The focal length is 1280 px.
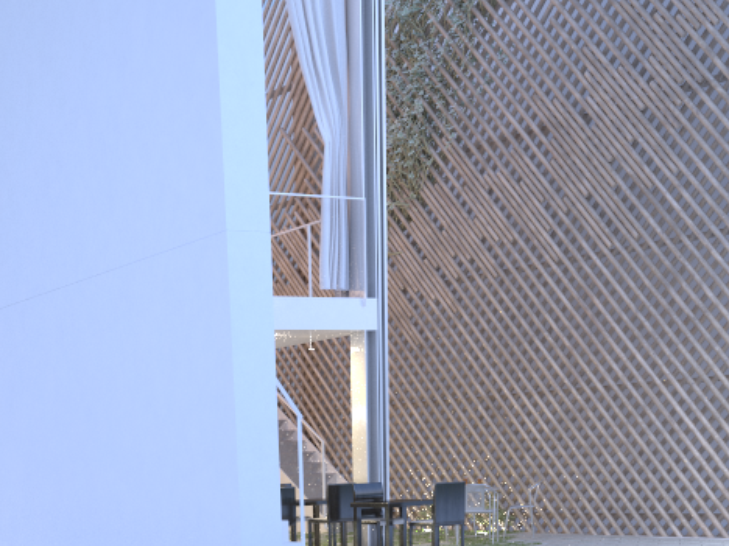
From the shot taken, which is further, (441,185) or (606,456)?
(441,185)

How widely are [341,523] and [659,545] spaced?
1.84 m

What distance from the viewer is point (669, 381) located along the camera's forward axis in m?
8.63

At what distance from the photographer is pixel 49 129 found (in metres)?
6.74

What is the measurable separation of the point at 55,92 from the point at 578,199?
3782 mm

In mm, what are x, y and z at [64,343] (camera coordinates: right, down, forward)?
(-1434, 278, 6666)

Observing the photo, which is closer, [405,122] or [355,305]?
[355,305]

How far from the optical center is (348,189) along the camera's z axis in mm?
8177

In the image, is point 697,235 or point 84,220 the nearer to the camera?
point 84,220

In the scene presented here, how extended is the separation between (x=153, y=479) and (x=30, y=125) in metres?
1.91

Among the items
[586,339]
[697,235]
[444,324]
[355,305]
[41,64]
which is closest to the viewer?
[41,64]

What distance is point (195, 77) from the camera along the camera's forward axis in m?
5.57

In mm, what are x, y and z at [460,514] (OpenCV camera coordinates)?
(516, 1126, 6906)

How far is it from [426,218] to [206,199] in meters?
4.89

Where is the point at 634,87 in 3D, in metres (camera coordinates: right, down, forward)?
(1.56, -0.94, 9.01)

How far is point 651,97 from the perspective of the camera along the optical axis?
29.2 ft

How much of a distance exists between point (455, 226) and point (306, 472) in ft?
6.97

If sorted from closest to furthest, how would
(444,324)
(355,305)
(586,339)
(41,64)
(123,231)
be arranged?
(123,231), (41,64), (355,305), (444,324), (586,339)

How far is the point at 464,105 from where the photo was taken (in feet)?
33.3

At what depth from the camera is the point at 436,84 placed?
10.3 meters

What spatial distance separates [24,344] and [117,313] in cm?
117

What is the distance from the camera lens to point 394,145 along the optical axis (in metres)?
10.6

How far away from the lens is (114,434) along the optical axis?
6.22m
